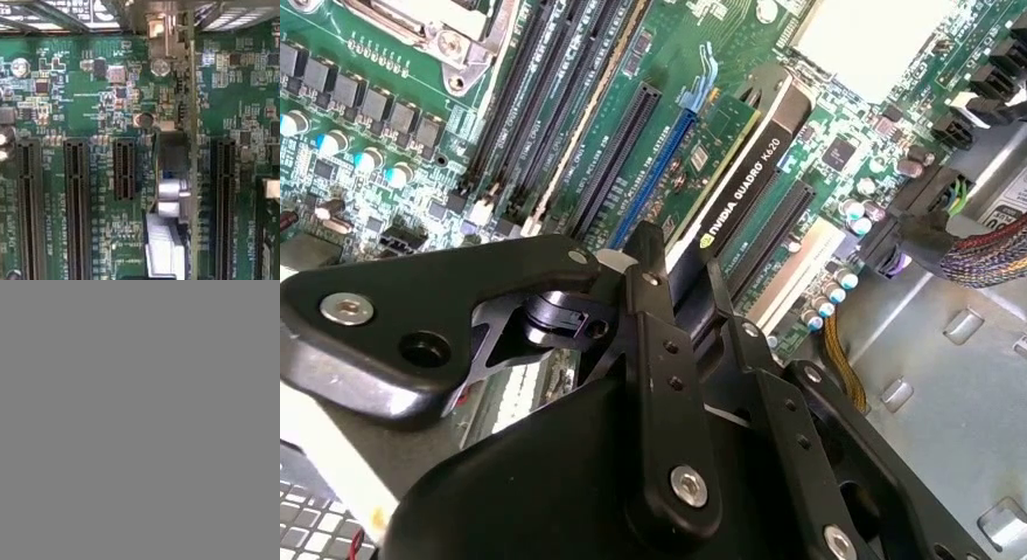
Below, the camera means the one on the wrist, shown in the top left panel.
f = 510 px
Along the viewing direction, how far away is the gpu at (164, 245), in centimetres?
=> I'd say 16.0 centimetres.
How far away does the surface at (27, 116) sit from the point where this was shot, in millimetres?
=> Around 213 millimetres.
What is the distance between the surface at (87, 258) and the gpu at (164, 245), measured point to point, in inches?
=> ~2.7 inches
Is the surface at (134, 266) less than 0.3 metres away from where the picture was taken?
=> Yes
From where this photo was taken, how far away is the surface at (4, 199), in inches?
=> Roughly 8.5 inches from the viewpoint.
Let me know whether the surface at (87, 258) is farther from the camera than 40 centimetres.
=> No
